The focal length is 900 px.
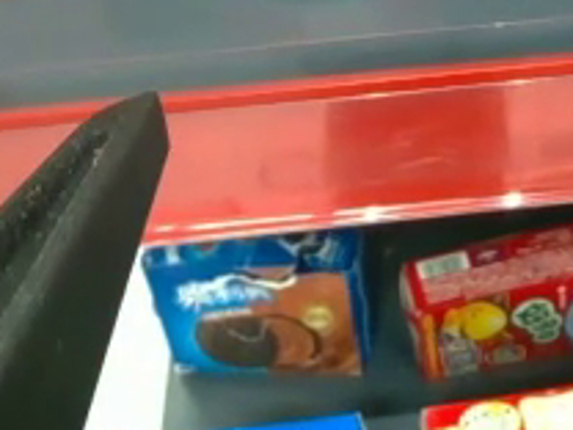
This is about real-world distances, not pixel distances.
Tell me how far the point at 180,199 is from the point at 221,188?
0.041ft

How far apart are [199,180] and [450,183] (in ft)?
0.236

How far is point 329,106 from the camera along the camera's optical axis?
255mm

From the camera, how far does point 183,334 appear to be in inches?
25.37

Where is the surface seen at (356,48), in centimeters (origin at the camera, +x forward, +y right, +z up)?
(26.2, 2.1, 4.9)

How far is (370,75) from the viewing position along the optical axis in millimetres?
252

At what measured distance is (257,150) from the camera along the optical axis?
0.263 m

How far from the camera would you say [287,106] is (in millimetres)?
256

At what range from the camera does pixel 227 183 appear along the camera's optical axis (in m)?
0.267

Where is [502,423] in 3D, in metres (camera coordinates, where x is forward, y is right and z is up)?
(0.520, 0.127, -0.121)

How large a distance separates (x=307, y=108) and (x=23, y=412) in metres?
0.173

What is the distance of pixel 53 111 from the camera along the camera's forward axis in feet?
0.892

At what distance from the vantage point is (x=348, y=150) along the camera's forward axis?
0.259 m

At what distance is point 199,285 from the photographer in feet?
2.046

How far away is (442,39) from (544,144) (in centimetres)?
4.2

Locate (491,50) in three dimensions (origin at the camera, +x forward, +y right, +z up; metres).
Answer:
(0.256, 0.060, 0.048)
